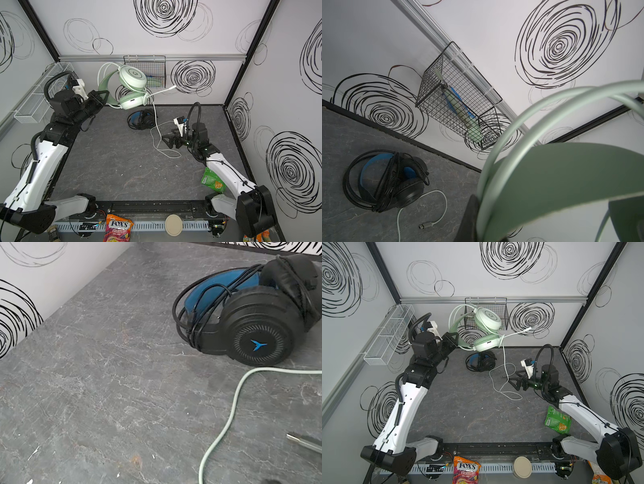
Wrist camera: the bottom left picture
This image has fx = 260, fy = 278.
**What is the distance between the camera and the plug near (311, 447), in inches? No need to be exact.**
Roughly 12in from the viewpoint.

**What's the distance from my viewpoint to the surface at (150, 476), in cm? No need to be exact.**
Somewhere near 34cm.

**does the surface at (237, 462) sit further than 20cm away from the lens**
yes

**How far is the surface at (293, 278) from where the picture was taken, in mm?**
Close to 333mm.

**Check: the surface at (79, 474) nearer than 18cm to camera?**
no

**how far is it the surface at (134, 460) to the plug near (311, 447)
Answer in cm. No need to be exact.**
21cm or so.

